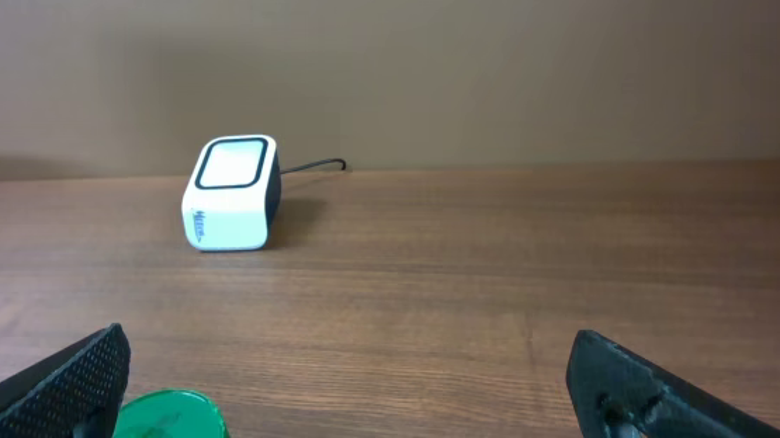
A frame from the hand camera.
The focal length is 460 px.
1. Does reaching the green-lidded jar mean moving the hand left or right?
Pretty sure it's left.
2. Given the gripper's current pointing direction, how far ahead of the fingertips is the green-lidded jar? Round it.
0.07 metres in the pointing direction.
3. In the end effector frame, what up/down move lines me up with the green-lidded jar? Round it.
Should be 0.11 metres down.
